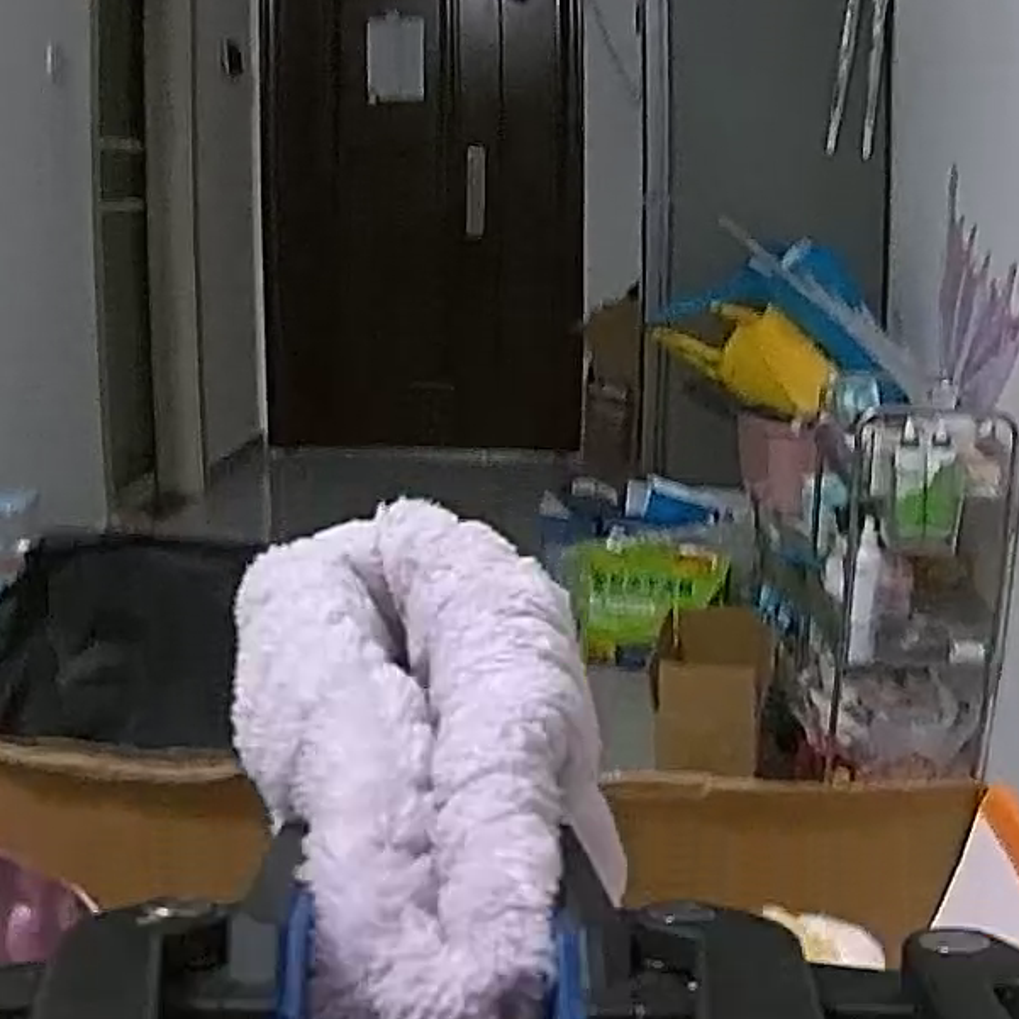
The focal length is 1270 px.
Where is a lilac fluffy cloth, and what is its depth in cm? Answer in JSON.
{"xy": [409, 677], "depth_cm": 14.6}
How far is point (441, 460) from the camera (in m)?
4.771
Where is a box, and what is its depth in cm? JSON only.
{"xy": [711, 668], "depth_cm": 194.4}
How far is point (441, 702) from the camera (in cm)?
14.4
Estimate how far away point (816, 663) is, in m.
1.983
